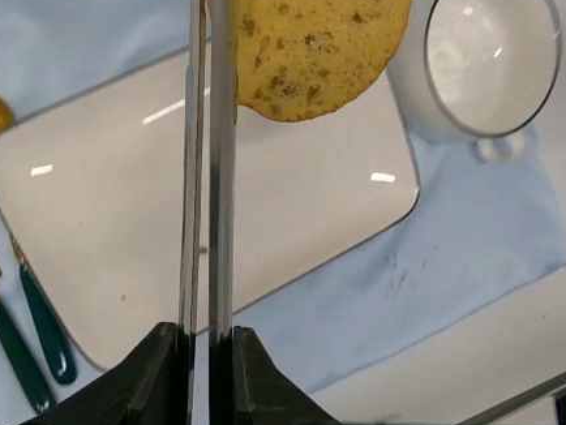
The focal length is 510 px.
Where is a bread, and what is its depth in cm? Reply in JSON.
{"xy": [321, 25], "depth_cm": 17.5}
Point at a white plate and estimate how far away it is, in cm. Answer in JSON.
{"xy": [84, 176], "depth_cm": 29.4}
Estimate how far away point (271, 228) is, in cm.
33.5
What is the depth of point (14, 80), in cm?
29.1
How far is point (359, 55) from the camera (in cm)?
17.8
